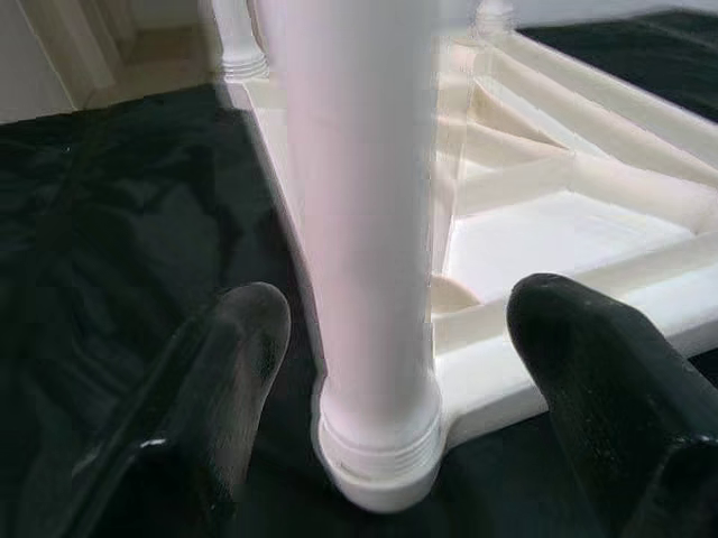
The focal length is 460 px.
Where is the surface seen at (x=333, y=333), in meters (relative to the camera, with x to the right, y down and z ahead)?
(-0.007, 0.015, 0.106)

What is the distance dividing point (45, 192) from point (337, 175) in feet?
1.224

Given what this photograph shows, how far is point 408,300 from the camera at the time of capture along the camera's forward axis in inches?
4.00

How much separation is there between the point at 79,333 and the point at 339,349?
18.8cm

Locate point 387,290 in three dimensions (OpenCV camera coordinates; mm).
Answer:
(5, 5, 96)

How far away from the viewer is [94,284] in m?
0.262

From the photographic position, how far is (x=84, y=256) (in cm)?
28.5

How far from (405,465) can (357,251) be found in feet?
0.236

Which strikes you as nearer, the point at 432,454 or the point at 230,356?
the point at 230,356

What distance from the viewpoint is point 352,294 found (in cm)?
9.6

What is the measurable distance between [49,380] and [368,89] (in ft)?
0.705

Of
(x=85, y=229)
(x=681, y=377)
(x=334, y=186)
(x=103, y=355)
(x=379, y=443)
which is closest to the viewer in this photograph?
(x=681, y=377)

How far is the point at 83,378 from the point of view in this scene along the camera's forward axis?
8.21 inches

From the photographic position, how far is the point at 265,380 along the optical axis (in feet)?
0.287

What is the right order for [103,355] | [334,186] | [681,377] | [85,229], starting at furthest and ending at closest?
[85,229] → [103,355] → [334,186] → [681,377]

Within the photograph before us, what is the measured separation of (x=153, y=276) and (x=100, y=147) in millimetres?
229

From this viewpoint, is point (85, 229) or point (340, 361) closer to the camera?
point (340, 361)

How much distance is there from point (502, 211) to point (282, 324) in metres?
0.198

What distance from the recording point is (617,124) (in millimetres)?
287

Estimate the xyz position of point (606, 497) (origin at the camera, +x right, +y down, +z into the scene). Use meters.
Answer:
(0.036, 0.034, 0.067)

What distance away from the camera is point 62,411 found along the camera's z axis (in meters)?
0.195

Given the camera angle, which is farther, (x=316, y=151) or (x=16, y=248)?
(x=16, y=248)

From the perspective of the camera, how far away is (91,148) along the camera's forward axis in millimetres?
418
